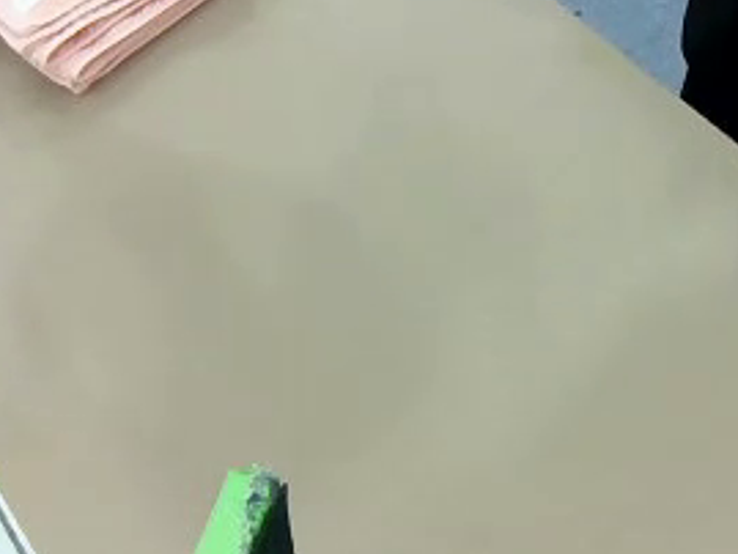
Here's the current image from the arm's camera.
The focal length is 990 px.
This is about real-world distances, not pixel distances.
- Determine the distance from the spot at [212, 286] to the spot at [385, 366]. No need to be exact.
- roughly 0.14 m
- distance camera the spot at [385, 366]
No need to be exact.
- It's 0.66 m away.
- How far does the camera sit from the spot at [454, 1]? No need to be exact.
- Its depth is about 0.84 m.
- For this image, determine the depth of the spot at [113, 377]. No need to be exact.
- Roughly 0.68 m from the viewpoint.
